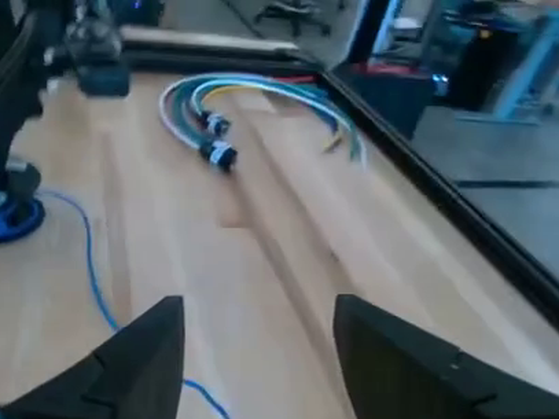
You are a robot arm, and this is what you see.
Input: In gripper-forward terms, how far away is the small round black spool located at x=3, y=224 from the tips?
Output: 0.192 m
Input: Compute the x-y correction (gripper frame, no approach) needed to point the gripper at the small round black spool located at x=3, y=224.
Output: 0.157 m to the left and 0.038 m down
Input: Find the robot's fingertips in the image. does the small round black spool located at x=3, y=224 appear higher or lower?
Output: higher
